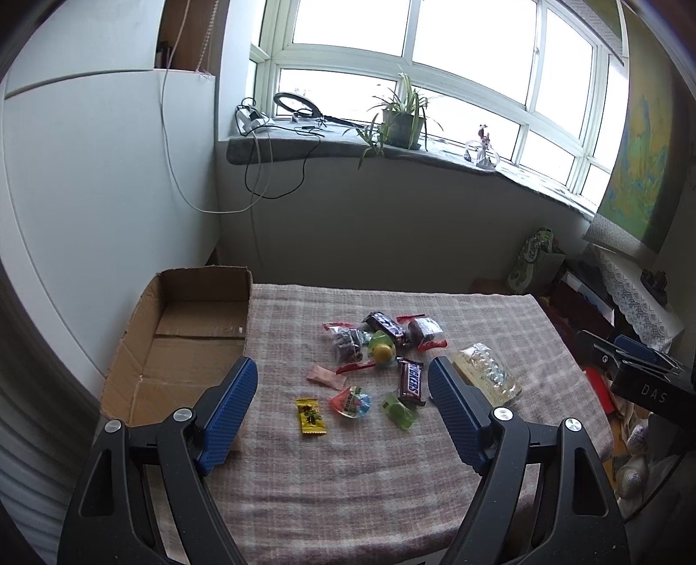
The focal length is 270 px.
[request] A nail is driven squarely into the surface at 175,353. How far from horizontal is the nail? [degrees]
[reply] 89 deg
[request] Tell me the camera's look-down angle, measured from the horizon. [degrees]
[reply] 37 deg
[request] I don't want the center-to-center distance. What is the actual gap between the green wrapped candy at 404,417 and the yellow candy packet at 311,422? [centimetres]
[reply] 8 cm
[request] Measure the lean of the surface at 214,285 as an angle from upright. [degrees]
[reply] 10 deg
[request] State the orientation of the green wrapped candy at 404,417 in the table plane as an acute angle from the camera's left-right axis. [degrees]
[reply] 49 deg
